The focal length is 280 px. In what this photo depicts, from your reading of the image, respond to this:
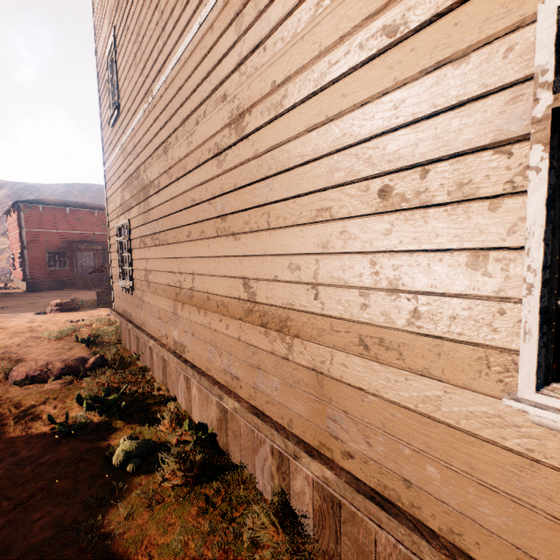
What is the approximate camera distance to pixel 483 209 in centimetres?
121

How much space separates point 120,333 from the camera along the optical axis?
9.17 meters

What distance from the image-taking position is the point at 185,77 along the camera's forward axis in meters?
3.41

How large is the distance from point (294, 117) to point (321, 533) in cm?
327

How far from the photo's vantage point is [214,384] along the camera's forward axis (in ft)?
10.5

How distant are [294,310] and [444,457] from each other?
1242mm

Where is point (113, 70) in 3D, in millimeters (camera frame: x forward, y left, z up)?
(6656, 3963, 4982)

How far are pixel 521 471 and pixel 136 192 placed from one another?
628 centimetres

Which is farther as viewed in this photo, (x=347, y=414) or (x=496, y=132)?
(x=347, y=414)

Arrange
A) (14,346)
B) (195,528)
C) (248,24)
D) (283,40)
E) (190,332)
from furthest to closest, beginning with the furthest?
(14,346), (190,332), (195,528), (248,24), (283,40)

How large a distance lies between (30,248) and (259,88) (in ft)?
92.1

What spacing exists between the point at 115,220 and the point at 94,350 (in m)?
3.63

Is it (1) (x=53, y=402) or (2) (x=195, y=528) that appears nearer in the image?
(2) (x=195, y=528)

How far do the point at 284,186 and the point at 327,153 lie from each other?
45 centimetres

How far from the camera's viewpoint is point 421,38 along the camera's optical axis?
4.44 ft

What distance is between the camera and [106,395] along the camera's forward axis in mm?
4730

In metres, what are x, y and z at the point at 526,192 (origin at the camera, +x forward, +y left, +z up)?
(1.09, -0.96, 0.34)

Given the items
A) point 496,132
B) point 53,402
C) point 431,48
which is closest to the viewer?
point 496,132

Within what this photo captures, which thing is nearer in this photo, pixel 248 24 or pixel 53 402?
pixel 248 24

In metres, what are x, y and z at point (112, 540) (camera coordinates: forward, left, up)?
(2.44, 1.46, -2.27)

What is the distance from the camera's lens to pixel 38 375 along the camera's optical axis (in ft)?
18.7

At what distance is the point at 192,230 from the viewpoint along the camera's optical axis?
3.57 m

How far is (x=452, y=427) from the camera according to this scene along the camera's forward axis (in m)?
1.36
